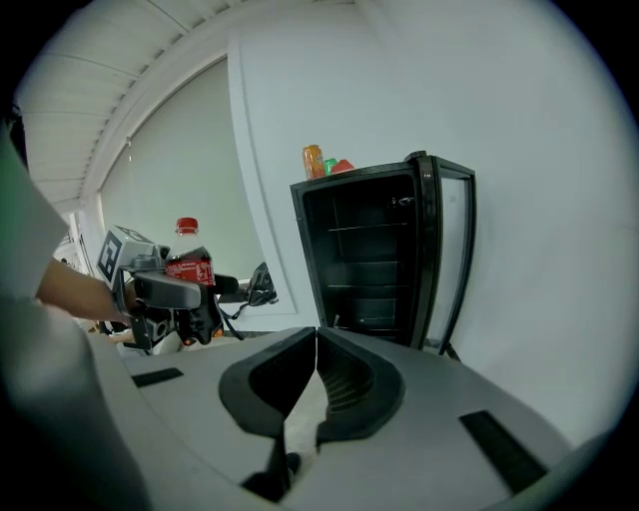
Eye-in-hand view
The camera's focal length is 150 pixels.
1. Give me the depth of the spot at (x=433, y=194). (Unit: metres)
About 0.305 m.
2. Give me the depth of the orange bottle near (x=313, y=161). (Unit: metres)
About 0.428 m.
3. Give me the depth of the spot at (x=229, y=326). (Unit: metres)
About 1.252 m.
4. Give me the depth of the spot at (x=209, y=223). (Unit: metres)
About 1.029 m.
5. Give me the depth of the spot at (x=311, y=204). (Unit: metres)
About 0.488 m.
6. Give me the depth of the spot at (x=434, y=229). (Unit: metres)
About 0.334 m.
